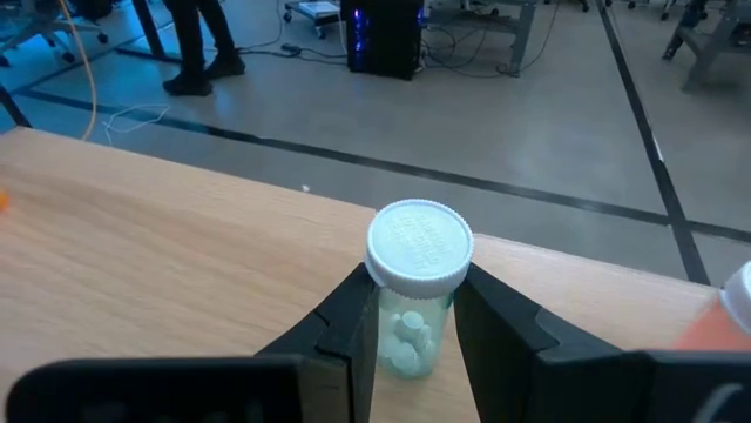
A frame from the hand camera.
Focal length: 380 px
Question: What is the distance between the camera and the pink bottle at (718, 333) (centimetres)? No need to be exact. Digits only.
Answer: 9

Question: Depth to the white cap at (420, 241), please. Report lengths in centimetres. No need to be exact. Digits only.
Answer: 9

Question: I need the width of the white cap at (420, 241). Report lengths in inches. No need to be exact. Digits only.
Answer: 1

